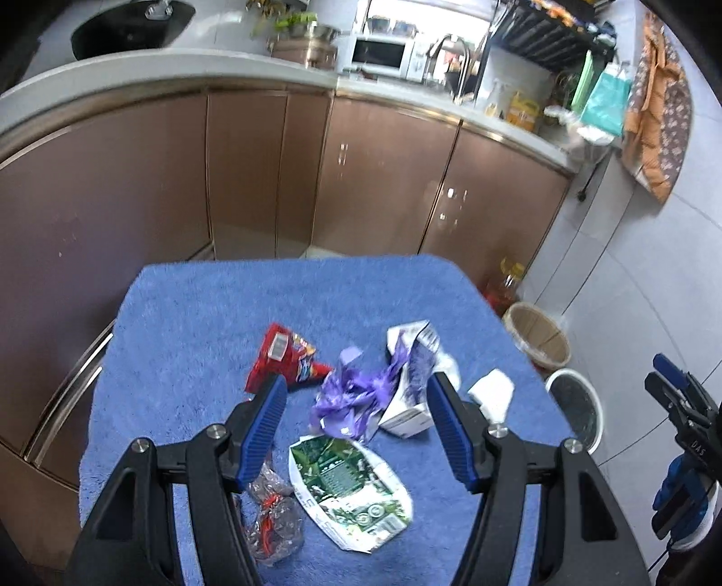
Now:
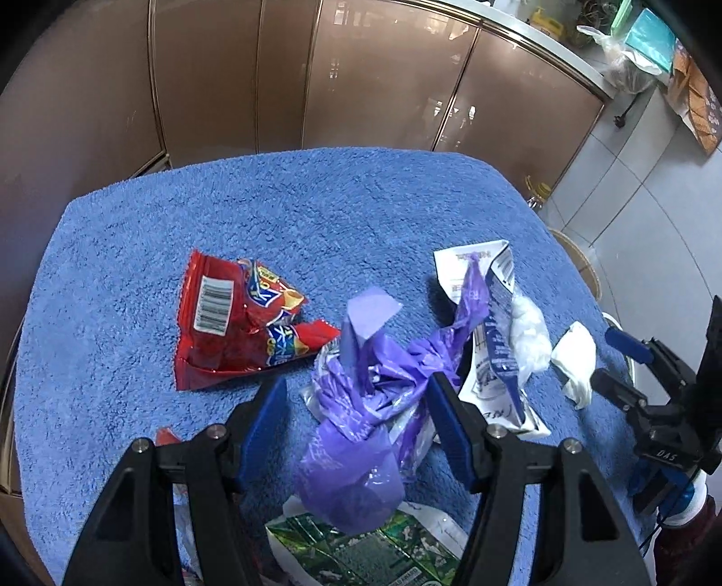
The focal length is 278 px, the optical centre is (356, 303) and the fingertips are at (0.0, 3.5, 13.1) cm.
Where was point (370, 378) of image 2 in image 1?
[348, 385]
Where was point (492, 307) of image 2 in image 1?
[415, 358]
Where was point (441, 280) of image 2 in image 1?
[388, 343]
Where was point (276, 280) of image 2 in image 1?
[302, 340]
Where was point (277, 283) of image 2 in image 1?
[303, 342]
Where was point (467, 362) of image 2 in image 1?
[397, 384]
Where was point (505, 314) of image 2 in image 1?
[427, 363]
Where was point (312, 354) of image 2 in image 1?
[320, 377]
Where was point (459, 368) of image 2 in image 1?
[394, 388]
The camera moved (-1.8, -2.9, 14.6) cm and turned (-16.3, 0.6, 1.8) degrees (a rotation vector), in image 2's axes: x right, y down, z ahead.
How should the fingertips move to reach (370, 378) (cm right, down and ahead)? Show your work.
In image 1: (348, 385)
Lens distortion: small
With the camera's turn undone = (348, 385) rotated by (16.3, -0.6, -1.8) degrees = (347, 304)
Disparity in y = 304 - 378 = -74 px
Pixels from centre = 304 - 303 = 1 px
Depth = (focal length * move down - pixels from centre * move ahead) / disparity = (278 * (-2.9) - 1 * 14.6) / (-74) = (-806.2 - 14.6) / (-74) = -820.8 / (-74) = 11.1 cm
Right of the camera = (x - centre x) * depth / focal length = (370 - 356) * 11.1 / 278 = 0.6 cm
Down from the camera = (y - centre y) * depth / focal length = (378 - 303) * 11.1 / 278 = 3.0 cm
From the fingertips = (right, down, depth) - fingertips = (0.6, 3.0, 11.1) - (0.0, 3.5, 13.1) = (0.6, -0.5, -2.0) cm
Between the fingers? yes
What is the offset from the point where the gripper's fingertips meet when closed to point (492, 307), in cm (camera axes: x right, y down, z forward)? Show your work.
In image 1: (415, 358)
Lens distortion: too large to triangulate
Estimated depth ≈ 14.8 cm
Right of the camera ≈ 7.9 cm
Down from the camera ≈ 0.2 cm
From the fingertips = (right, down, depth) - fingertips = (7.9, 0.2, 14.8) - (0.0, 3.5, 13.1) = (7.9, -3.3, 1.7) cm
Between the fingers? no
